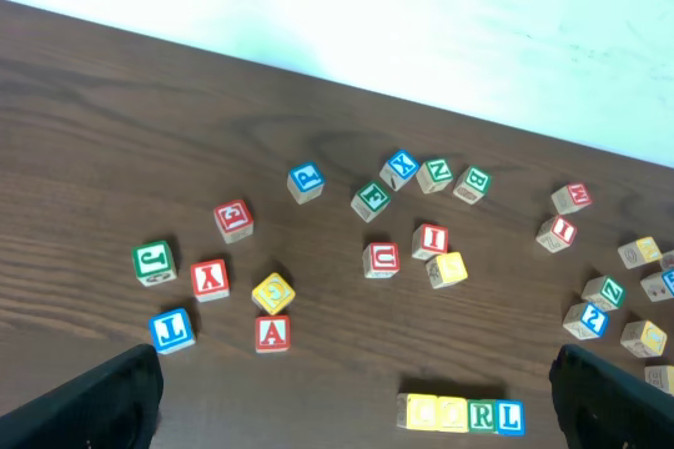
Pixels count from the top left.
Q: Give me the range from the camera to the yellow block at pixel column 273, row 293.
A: Its depth is about 383 millimeters.
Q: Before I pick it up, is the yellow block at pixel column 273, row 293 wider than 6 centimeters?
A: No.
